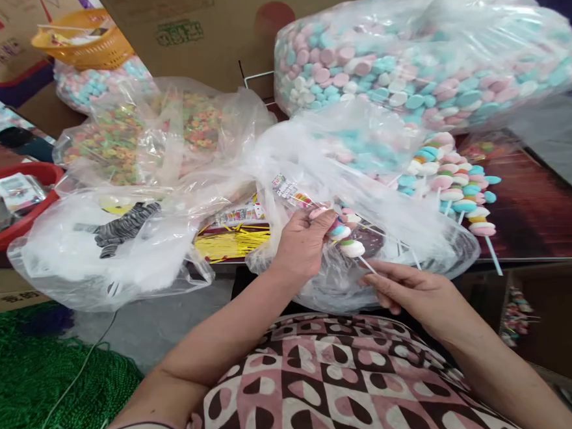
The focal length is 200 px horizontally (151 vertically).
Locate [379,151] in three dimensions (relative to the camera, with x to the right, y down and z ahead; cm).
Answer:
(15.2, -13.7, 35.8)

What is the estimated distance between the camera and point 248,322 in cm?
23.4

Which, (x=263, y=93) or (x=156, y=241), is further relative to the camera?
(x=263, y=93)

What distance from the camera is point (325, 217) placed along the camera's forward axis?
26.7 centimetres

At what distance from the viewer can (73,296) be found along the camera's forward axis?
268 millimetres

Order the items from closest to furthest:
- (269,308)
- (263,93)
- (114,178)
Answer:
(269,308)
(114,178)
(263,93)

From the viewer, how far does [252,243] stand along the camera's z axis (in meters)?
0.36

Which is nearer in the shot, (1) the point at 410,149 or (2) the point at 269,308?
(2) the point at 269,308

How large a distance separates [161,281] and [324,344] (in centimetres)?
25.6

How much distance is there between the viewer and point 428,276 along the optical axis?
0.24 m

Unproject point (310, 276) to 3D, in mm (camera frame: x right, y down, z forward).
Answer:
(28, 101, 251)

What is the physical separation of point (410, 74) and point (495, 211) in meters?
0.33

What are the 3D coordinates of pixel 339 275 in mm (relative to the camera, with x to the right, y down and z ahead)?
(78, 120, 312)

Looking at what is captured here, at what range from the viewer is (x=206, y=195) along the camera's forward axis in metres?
0.35

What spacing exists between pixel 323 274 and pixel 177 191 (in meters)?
0.29

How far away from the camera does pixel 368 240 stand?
355 mm

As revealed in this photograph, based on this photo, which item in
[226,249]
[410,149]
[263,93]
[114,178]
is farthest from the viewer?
[263,93]

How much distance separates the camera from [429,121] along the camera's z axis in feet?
1.31

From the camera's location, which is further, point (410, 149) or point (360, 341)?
point (410, 149)

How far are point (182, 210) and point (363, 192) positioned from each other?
0.973 feet

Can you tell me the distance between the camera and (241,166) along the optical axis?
359 millimetres

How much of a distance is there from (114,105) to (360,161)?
678mm

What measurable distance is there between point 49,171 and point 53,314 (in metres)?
1.12
